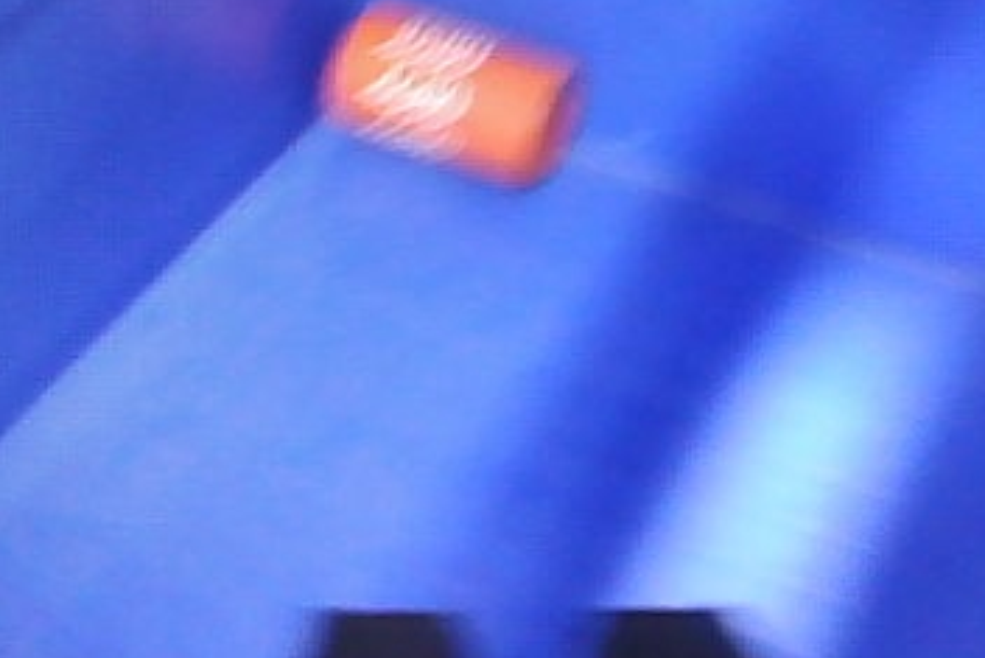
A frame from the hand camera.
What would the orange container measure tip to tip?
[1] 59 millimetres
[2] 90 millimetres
[2]

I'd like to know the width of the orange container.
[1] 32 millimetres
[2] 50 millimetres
[2]

